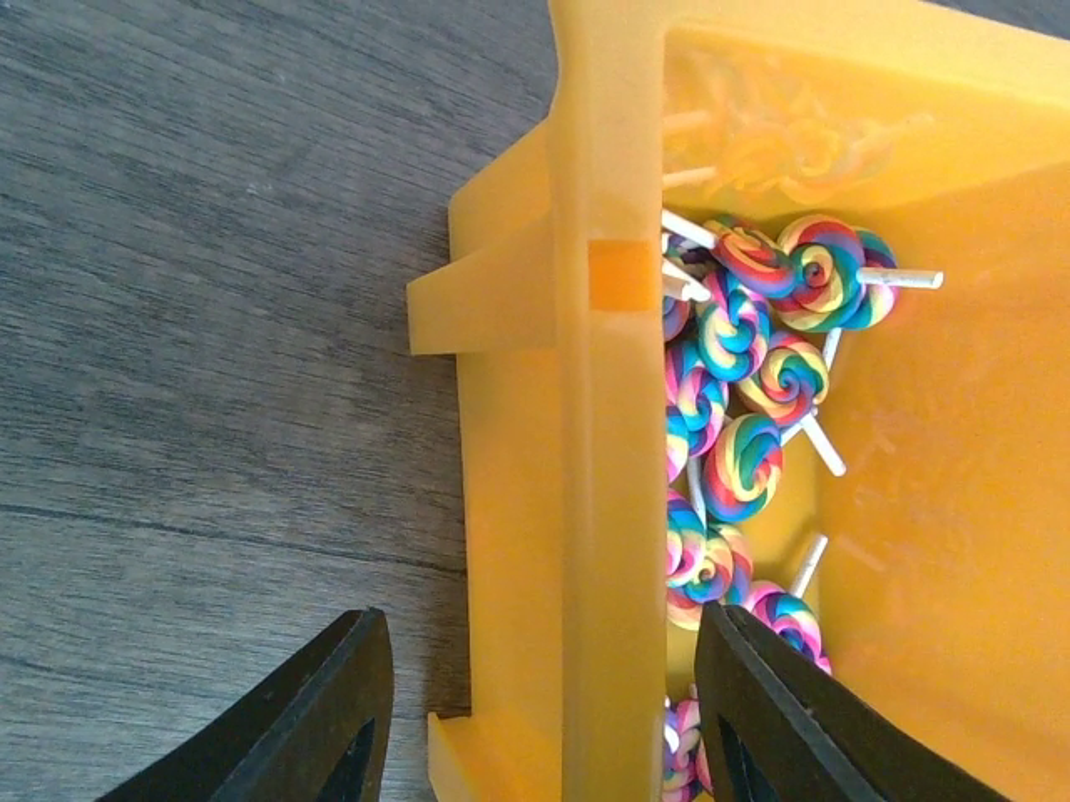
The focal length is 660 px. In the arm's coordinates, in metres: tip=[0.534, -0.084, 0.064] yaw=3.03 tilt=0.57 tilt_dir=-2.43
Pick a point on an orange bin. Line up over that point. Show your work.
Orange bin: at (912, 121)
Going straight down, the gripper lands at: (545, 645)
Gap right in the picture ≈ 0.062 m
Gap up in the picture ≈ 0.081 m
Picture right, in the arm's axes = (cos(yaw), sin(yaw)) = (cos(3.03), sin(3.03)) = (-0.994, 0.111)
Picture up, in the arm's axes = (-sin(yaw), cos(yaw)) = (-0.111, -0.994)
Move = gap right * picture right + gap up * picture up = 0.062 * (-0.994, 0.111) + 0.081 * (-0.111, -0.994) = (-0.071, -0.074) m
Target = tip + move = (0.534, -0.084) + (-0.071, -0.074) = (0.463, -0.158) m
Distance to move = sqrt((-0.071)^2 + (-0.074)^2) = 0.103 m
Lined up already (within 0.02 m)? 0.103 >= 0.02, so no
